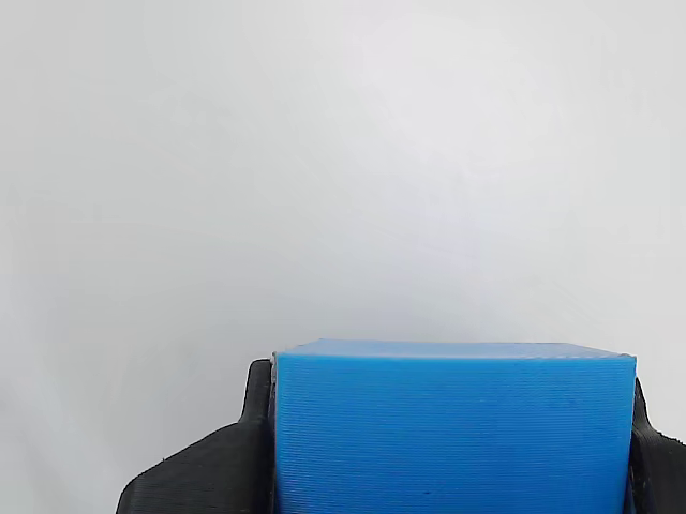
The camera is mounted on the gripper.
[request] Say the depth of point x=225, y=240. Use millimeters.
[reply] Approximately 178 mm.
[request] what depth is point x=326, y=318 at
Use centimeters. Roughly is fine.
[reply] Approximately 18 cm.
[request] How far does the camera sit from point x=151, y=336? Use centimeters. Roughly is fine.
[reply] Approximately 18 cm.
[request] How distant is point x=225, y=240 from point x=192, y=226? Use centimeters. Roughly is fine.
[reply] Approximately 1 cm.
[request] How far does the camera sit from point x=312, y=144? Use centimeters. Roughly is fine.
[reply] Approximately 18 cm.
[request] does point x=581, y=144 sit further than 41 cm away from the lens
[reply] Nope.
